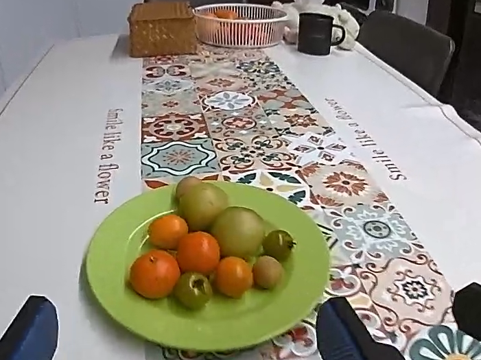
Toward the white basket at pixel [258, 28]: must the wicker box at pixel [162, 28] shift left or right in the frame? right
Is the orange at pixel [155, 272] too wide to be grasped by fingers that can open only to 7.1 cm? no
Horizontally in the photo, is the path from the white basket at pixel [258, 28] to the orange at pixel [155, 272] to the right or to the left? left
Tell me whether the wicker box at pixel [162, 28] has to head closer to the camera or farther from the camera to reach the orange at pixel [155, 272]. closer
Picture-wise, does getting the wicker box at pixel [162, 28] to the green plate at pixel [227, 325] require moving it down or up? down
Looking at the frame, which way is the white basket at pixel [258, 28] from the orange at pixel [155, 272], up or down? up
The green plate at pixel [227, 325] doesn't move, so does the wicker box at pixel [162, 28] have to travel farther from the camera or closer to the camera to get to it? closer
